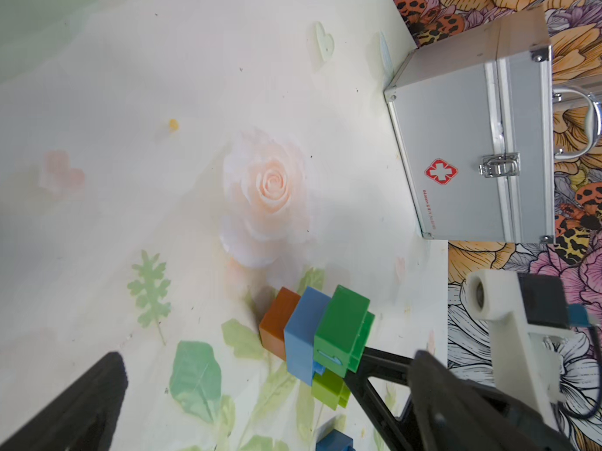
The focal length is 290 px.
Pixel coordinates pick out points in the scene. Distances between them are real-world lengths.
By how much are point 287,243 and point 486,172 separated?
0.309 meters

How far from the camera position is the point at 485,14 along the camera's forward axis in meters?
0.476

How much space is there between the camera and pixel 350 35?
32.8 centimetres

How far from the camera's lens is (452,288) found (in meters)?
0.723

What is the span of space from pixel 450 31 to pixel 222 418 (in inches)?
24.23

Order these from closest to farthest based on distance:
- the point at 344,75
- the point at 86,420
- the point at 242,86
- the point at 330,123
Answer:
the point at 86,420 < the point at 242,86 < the point at 330,123 < the point at 344,75

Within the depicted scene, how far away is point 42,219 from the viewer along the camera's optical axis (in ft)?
0.358

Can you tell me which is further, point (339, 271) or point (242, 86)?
point (339, 271)

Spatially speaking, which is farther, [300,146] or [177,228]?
[300,146]

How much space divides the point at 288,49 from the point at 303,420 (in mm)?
288

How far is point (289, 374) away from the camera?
238 millimetres

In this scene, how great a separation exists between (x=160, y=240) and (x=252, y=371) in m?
0.109

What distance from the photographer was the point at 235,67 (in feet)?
0.628

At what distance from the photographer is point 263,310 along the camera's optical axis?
21.4 cm

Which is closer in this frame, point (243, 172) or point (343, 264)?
point (243, 172)

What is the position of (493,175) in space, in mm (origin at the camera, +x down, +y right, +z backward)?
(-61, 242, -399)

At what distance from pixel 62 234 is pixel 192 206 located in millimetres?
64

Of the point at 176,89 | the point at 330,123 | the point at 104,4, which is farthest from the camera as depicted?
the point at 330,123

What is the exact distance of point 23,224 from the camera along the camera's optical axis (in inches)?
4.11

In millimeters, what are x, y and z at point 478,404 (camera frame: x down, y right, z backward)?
(42, 44, -83)

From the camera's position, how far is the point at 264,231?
0.215 meters

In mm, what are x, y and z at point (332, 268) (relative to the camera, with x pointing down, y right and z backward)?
(37, 28, -291)

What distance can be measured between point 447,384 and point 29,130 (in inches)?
6.64
